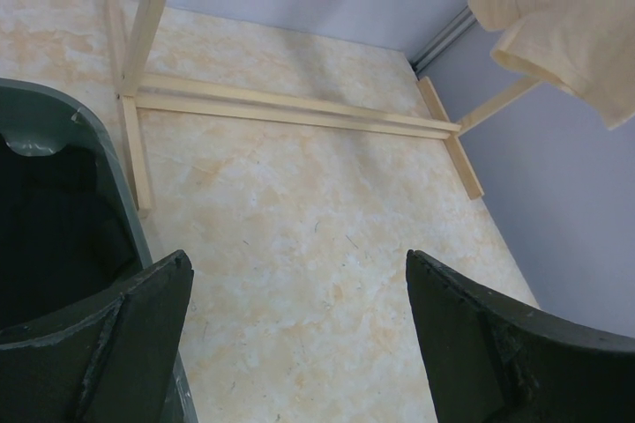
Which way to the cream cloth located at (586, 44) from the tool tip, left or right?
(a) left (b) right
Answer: (b) right
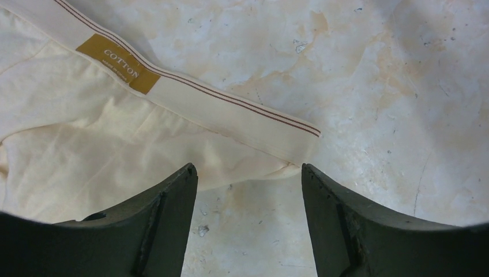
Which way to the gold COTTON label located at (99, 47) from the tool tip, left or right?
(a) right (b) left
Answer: (b) left
